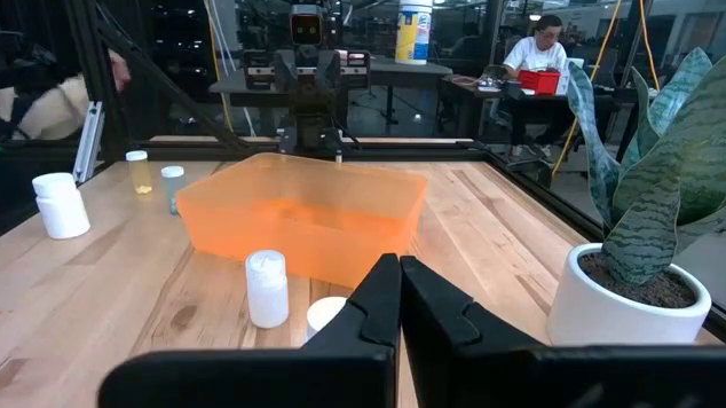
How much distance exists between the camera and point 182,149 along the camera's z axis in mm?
725

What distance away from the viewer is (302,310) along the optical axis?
340 millimetres

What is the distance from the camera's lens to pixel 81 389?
25.7cm

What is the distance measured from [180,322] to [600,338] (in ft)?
1.103

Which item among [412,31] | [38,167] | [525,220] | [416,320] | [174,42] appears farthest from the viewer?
[174,42]

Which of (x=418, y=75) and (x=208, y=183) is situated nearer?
(x=208, y=183)

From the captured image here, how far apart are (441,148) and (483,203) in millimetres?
264

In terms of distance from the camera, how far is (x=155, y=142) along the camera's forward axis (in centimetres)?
75.0

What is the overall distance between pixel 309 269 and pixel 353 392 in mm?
349

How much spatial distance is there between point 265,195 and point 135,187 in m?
0.197

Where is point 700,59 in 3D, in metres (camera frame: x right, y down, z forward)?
(0.267, -0.115, 0.288)

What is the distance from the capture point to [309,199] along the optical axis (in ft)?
1.811

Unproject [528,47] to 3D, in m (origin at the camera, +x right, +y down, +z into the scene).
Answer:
(1.215, -1.147, 2.702)

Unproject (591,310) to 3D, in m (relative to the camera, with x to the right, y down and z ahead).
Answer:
(0.168, 0.078, 0.269)

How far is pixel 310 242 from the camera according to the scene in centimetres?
35.8

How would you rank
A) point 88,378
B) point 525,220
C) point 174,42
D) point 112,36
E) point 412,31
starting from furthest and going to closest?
point 174,42 → point 412,31 → point 112,36 → point 525,220 → point 88,378

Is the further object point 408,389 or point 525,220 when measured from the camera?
point 525,220

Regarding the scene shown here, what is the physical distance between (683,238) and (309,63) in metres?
0.472

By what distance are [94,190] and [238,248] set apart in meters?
0.330

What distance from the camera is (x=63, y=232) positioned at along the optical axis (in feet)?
1.416

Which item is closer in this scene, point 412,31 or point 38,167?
point 38,167

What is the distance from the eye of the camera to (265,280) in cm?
29.6

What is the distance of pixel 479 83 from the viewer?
8.417ft
